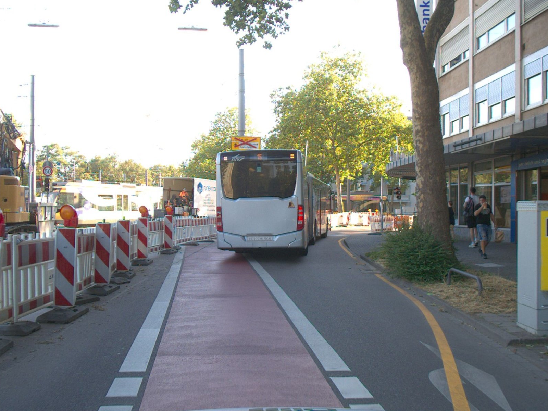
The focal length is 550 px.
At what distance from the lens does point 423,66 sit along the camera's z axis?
38.5 feet

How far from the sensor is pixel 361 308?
28.5 ft

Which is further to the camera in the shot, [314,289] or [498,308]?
[314,289]

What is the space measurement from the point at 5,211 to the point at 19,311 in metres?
11.0

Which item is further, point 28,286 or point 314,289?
point 314,289

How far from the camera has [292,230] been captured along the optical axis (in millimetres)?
14997

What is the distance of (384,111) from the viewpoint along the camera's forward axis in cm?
5018

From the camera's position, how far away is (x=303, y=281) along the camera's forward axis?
37.9 ft

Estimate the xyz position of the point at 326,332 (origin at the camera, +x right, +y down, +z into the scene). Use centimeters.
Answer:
(67, 152, 699)

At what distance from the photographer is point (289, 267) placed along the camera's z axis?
14.4 m

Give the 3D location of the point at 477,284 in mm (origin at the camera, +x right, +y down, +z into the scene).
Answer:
(3797, 1411, 10398)

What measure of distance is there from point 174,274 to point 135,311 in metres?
4.37

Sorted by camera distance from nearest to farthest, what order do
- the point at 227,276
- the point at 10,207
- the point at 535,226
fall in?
the point at 535,226 → the point at 227,276 → the point at 10,207

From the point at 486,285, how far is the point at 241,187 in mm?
6996

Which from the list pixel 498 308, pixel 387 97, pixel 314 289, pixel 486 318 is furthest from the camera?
pixel 387 97

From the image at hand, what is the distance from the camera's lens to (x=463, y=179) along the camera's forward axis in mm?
22960

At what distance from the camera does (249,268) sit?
46.1 ft

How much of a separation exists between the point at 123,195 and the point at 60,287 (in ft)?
128

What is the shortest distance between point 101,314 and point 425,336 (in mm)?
4399

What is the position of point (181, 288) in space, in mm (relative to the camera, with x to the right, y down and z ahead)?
(-1732, 1487, 10358)

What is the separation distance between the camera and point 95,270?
31.0 ft

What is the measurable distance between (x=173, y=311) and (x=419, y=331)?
351 centimetres
